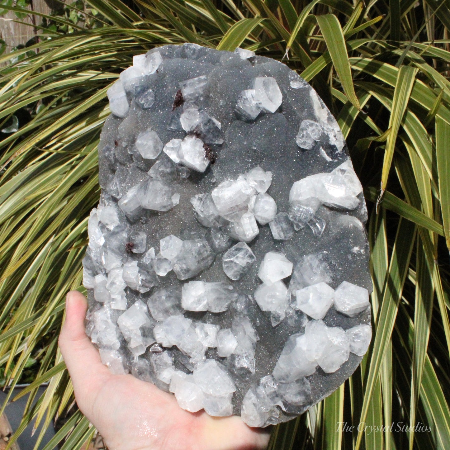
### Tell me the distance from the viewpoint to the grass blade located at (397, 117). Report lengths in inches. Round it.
about 21 inches

